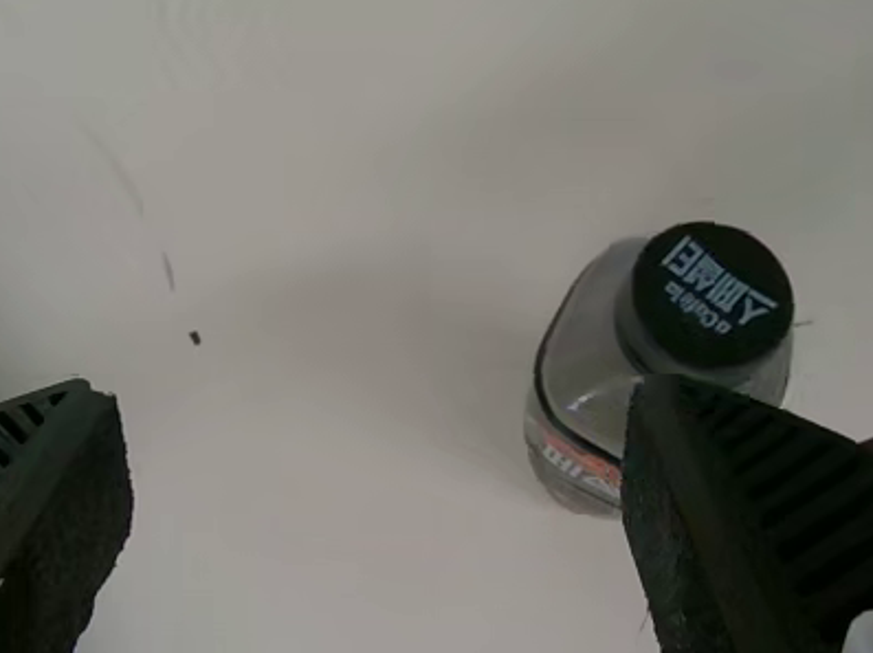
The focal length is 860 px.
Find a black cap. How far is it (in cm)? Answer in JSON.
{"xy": [709, 300], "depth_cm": 19.9}
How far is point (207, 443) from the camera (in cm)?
36.1
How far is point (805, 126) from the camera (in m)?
0.401
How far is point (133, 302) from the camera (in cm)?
38.4
